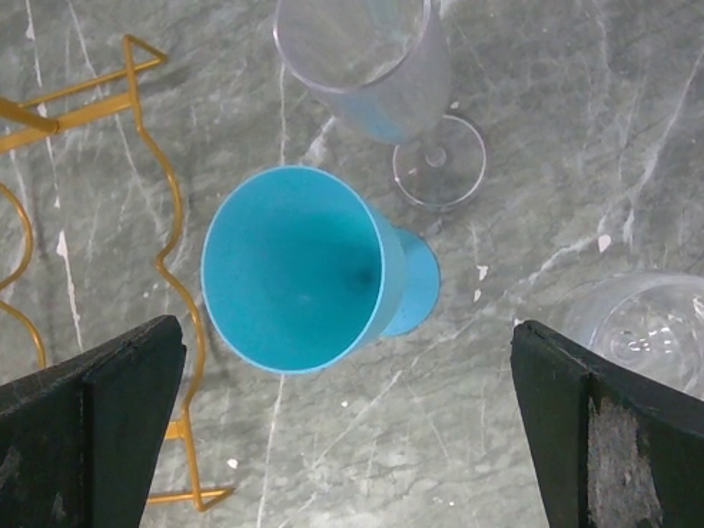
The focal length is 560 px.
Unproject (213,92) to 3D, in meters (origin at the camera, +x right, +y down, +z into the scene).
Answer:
(-0.107, -0.133, 0.437)

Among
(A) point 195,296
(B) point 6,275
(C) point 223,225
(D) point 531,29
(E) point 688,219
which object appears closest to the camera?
(C) point 223,225

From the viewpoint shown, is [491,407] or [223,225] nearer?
[223,225]

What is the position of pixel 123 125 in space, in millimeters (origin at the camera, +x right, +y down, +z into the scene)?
(-185, -113, 460)

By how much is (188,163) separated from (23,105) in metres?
0.17

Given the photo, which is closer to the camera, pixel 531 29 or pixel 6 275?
pixel 531 29

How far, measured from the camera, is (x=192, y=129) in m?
0.44

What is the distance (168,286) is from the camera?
0.44 m

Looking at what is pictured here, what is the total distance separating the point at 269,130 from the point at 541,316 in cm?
23.5

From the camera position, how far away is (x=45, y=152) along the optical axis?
1.581 ft

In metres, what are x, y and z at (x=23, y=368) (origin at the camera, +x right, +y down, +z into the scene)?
(-0.274, 0.087, 0.474)

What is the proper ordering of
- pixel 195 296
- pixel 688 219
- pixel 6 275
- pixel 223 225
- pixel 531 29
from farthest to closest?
pixel 6 275, pixel 195 296, pixel 531 29, pixel 688 219, pixel 223 225

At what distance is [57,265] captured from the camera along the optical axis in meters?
0.47

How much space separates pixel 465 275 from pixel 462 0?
7.49 inches

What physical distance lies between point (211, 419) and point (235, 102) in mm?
240

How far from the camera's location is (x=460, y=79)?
1.254ft

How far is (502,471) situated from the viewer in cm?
35.9

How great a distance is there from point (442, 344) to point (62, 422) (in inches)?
11.92

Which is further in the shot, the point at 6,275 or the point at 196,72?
the point at 6,275

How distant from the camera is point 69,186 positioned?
1.549ft

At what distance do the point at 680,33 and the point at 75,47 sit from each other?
464mm

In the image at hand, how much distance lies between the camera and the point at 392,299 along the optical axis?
0.25 metres

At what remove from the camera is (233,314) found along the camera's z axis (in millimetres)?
248
